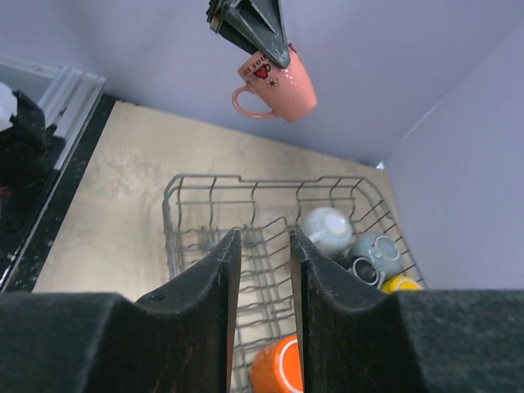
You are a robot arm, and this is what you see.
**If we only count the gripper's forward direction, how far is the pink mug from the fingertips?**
24.6 cm

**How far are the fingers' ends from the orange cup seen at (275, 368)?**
33.4 cm

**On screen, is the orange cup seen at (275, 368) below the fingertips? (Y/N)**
Y

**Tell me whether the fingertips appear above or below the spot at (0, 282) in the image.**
above

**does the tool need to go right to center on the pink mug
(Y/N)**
Y

